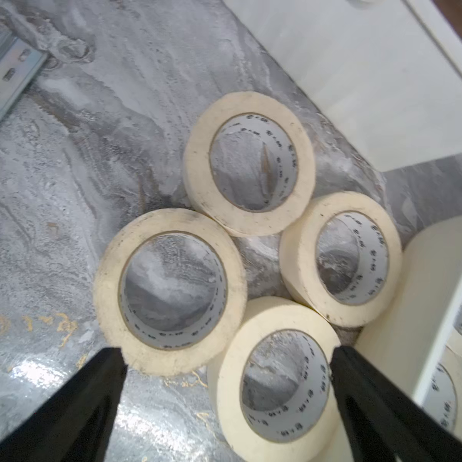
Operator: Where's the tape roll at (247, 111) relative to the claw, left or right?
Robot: Right
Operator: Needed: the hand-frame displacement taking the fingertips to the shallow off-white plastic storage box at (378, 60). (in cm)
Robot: Right 11.3 centimetres, then up 9.9 centimetres, then forward 16.0 centimetres
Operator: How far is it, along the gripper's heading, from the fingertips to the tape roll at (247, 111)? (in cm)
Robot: 17.2 centimetres
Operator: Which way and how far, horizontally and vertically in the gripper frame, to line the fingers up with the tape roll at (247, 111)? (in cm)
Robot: Right 1.7 centimetres, then up 6.4 centimetres
